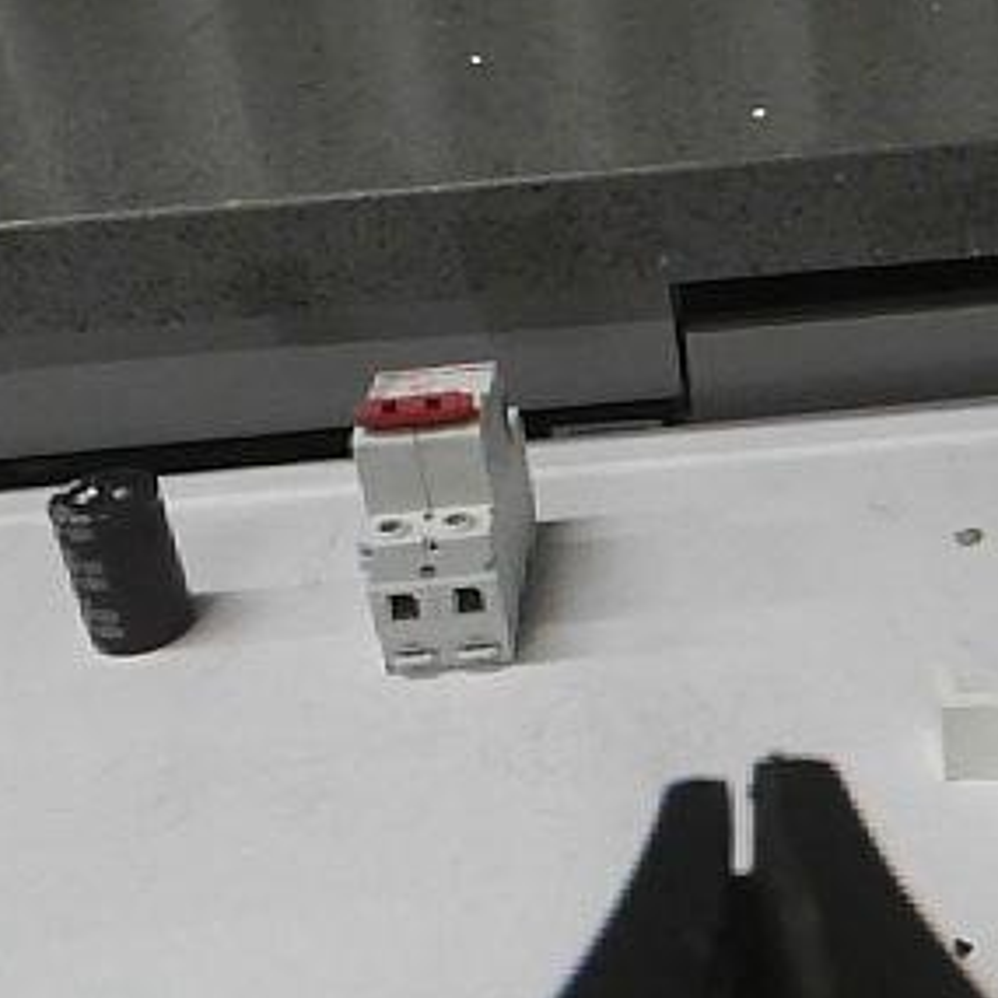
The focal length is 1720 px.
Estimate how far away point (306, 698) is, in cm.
46.5
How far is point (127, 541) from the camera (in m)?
0.479
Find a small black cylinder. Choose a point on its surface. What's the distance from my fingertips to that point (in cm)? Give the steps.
Where the fingertips would meet: pixel (778, 905), depth ≈ 11.7 cm
Small black cylinder: pixel (120, 551), depth ≈ 47.9 cm
Ahead = object depth - fingertip depth = 47.9 - 11.7 = 36.2 cm
Right of the fingertips ≈ -17.3 cm
Down from the fingertips ≈ 0.1 cm
Total distance = √(ahead² + right² + down²) = √(36.2² + (-17.3)² + 0.1²) = 40.1 cm
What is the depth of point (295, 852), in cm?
40.8
